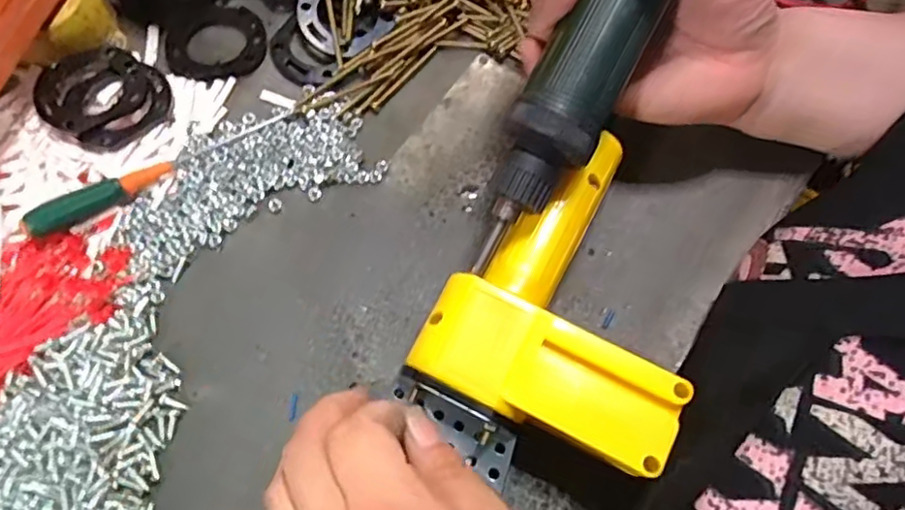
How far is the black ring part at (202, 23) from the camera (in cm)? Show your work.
Opposite edges: (164, 43), (267, 43)
True span ~ 6.2 cm
Span in pixels = 267 - 164 = 103 px
Focal length ~ 600 px
Depth = focal length * true span / span in pixels = 600 * 6.2 / 103 = 36.1 cm
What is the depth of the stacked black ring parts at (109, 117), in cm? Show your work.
Opposite edges: (32, 98), (172, 98)
True span ~ 7.8 cm
Span in pixels = 172 - 32 = 140 px
Depth = focal length * true span / span in pixels = 600 * 7.8 / 140 = 33.4 cm
